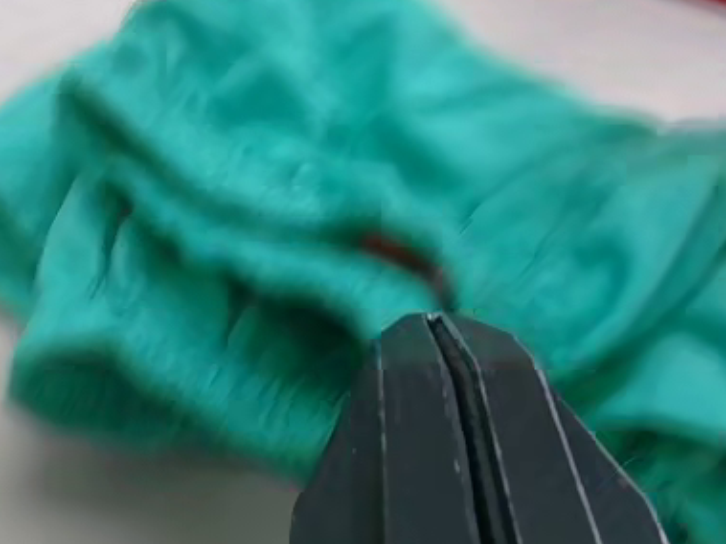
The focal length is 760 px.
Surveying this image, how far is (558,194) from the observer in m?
0.18

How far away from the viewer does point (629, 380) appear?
0.14 meters

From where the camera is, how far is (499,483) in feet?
0.21

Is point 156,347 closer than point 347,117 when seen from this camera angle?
Yes

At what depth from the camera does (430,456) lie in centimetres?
6.5

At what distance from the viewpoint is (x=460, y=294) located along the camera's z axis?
0.15 m

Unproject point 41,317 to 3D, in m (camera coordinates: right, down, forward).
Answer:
(-0.058, 0.008, 0.135)

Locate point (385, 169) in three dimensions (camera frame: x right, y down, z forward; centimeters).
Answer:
(0.6, -2.6, 19.2)

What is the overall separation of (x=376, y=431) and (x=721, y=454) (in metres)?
0.10

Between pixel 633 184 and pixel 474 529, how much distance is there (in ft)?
0.46

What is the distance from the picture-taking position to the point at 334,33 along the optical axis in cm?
22.3

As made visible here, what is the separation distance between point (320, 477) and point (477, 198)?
0.13 meters

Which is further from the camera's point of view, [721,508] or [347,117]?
[347,117]

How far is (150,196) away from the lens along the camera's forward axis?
0.16m

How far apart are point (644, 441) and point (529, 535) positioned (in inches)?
3.41

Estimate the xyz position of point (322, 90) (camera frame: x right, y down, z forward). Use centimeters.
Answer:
(-1.1, -5.0, 20.8)

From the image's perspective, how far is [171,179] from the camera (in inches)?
6.24

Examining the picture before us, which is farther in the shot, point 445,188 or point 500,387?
point 445,188

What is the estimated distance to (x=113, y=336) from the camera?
12.9cm

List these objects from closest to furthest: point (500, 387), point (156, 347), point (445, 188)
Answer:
point (500, 387), point (156, 347), point (445, 188)

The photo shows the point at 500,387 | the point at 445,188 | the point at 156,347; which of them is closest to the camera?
the point at 500,387

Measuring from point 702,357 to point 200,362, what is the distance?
0.304 ft

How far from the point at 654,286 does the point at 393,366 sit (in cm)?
9.6
